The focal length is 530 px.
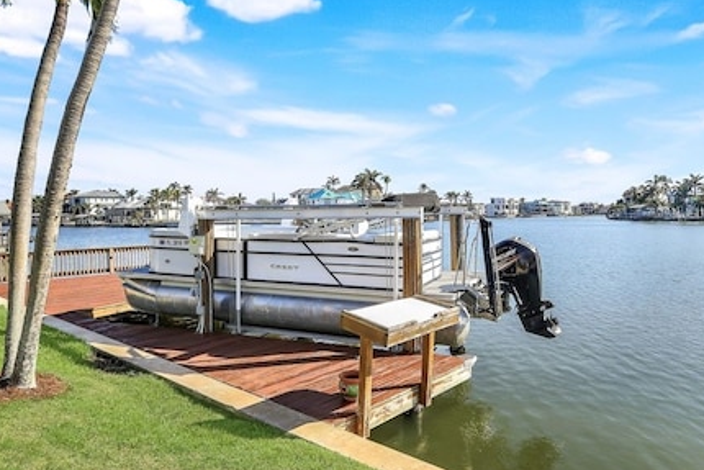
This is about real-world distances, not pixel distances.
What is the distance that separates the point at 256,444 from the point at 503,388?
5869 mm

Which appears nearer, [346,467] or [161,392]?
[346,467]

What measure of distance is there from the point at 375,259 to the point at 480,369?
351cm

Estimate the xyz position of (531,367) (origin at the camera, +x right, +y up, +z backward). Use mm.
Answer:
(3746, -2770, -11059)

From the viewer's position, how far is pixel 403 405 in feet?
24.1

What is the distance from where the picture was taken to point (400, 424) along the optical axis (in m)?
7.55

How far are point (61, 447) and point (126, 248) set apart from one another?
15916 mm

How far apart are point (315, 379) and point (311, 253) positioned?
2.81 metres

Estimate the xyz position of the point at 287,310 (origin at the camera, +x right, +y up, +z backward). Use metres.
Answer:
(-1.20, -1.41, -9.95)

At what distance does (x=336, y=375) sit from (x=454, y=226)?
3.89 m

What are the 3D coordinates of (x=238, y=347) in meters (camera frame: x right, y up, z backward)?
(-1.99, -1.98, -9.36)

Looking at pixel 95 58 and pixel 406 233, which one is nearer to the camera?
pixel 95 58

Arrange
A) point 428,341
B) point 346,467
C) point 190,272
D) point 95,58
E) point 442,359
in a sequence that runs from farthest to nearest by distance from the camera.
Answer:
point 190,272
point 442,359
point 428,341
point 95,58
point 346,467

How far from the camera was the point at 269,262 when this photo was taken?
10.3m

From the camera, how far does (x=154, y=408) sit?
242 inches

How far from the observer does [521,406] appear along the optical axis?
883cm

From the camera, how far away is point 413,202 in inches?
370

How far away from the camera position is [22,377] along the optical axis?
6.32m

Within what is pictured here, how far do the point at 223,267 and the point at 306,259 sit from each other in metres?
1.95

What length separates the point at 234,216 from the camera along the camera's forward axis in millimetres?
10221

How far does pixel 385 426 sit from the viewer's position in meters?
7.45

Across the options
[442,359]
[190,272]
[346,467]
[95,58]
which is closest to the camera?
[346,467]
